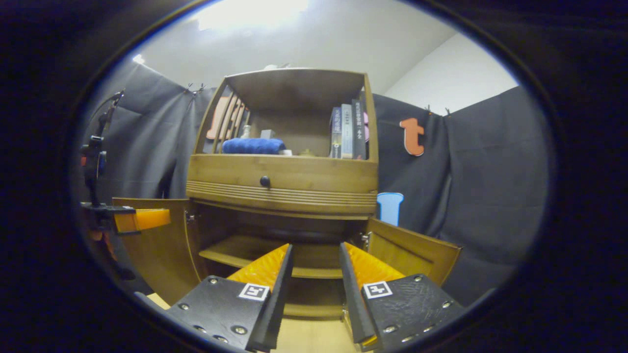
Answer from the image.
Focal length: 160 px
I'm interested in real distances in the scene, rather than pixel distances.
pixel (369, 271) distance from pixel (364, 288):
2.5cm
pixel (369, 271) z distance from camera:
8.3cm
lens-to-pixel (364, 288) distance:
6.1cm
